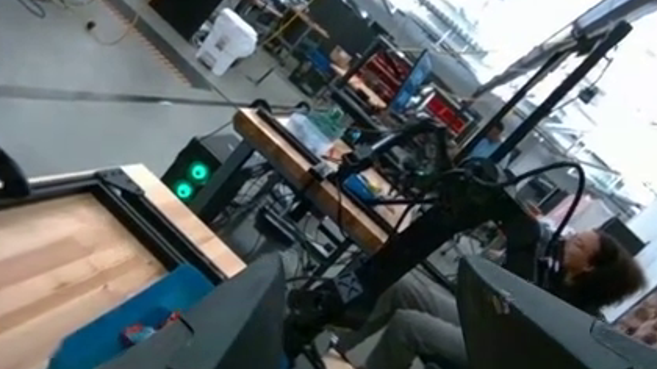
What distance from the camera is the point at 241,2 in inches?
220.78

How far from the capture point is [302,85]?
5663mm

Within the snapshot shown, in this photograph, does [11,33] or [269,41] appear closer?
[11,33]

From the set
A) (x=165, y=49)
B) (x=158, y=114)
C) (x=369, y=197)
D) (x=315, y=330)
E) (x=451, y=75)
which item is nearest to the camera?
(x=315, y=330)

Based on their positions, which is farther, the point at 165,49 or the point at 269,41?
the point at 269,41

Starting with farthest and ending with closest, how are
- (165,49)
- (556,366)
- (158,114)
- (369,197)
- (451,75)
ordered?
(451,75) > (165,49) > (158,114) > (369,197) > (556,366)

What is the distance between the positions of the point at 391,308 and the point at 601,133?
404.0 cm

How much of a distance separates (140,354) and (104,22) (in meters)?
4.875

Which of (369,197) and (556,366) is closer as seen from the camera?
(556,366)

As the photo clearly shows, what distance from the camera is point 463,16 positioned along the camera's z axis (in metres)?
5.312

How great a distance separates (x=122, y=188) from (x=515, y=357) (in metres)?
0.787

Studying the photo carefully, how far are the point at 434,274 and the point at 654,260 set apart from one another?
12.444ft

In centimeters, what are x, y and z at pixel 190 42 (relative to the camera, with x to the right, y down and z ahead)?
(-153.7, -157.2, 565.7)

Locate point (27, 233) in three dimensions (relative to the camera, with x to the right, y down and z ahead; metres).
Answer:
(-0.358, 0.059, 0.599)

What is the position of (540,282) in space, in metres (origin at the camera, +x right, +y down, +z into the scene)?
(0.236, 0.109, 0.559)

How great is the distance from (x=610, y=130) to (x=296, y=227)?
12.212 feet

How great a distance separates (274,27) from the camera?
5613 mm

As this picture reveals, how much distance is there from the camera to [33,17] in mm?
3406

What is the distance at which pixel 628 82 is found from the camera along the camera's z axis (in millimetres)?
4854

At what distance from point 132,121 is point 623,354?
11.393 feet

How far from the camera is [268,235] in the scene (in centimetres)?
297.0

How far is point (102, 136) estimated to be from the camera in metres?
2.829

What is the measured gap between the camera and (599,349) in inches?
2.60
